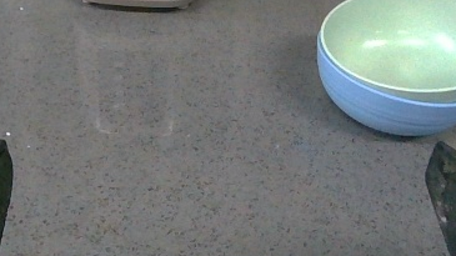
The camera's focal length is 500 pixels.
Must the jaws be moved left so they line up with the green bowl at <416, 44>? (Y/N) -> N.
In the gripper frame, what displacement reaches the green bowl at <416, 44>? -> Right by 21.7 cm / down by 14.7 cm / forward by 31.7 cm.
